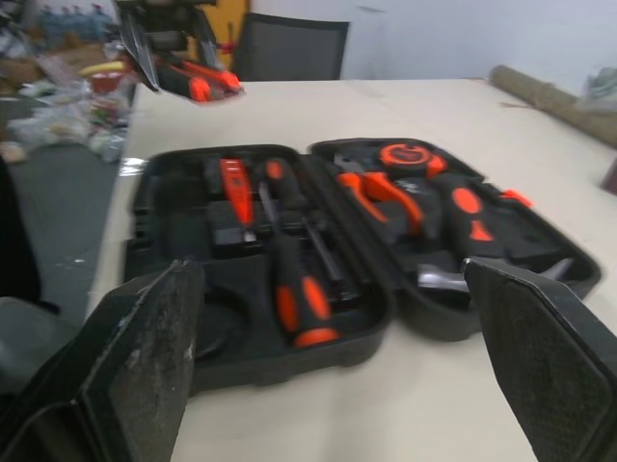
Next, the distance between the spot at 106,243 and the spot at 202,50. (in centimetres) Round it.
18
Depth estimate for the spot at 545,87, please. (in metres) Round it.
0.65
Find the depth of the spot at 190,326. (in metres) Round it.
0.09
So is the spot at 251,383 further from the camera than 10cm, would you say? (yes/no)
yes
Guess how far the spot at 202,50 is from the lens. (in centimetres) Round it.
32
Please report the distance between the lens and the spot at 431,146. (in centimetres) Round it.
40
